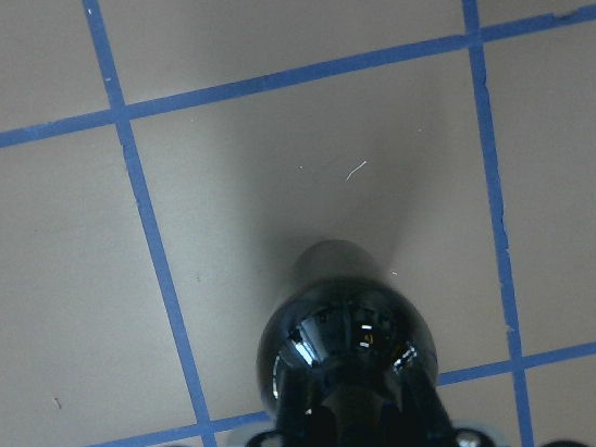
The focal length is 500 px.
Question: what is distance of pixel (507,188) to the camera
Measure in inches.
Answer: ~13.7 inches

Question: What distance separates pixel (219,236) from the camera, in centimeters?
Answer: ~35.9 centimeters

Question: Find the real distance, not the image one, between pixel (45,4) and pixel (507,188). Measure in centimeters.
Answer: ~33.3 centimeters

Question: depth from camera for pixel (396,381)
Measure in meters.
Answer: ~0.169 meters

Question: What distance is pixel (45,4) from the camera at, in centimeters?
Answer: ~32.9 centimeters

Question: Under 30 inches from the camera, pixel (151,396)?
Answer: yes

